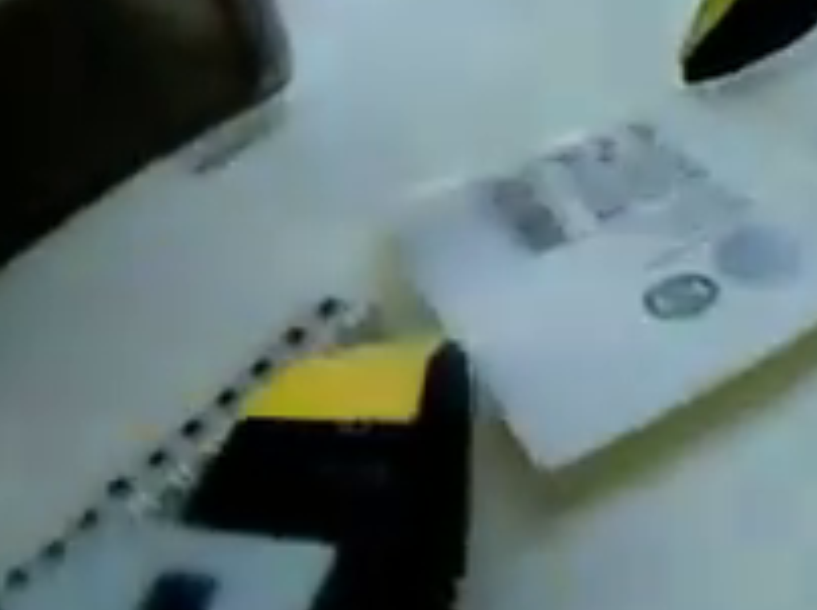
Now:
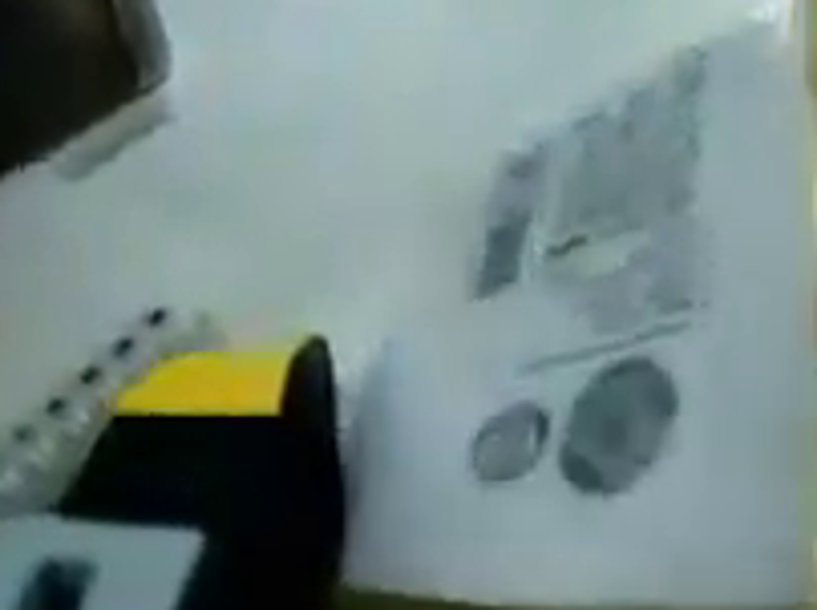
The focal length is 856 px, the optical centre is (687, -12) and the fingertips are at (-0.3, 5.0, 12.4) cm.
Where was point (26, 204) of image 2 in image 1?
[156, 201]
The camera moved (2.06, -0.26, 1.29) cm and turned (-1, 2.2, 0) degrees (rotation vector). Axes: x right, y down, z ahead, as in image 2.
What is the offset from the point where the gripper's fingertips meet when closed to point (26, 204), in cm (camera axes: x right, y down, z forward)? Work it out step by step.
Same point in image 1: (156, 201)
Lens distortion: too large to triangulate
Estimated depth ≈ 14.6 cm
Right of the camera ≈ -15.0 cm
Down from the camera ≈ 4.9 cm
From the fingertips = (right, down, depth) - fingertips = (-15.0, 4.9, 14.6) - (-0.3, 5.0, 12.4) = (-14.7, -0.1, 2.2) cm
Between the fingers? no
